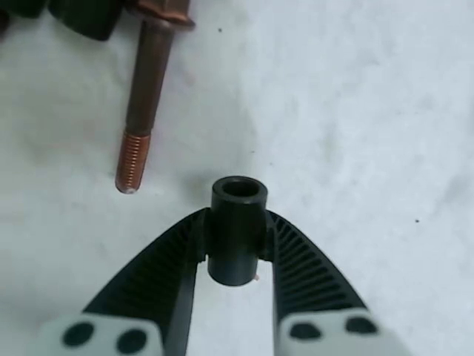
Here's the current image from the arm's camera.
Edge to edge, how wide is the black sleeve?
0.020 m
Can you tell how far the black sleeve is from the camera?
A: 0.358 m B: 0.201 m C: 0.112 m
C
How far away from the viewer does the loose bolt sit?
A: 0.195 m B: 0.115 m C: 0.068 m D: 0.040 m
B
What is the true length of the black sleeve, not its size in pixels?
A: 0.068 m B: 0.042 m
B
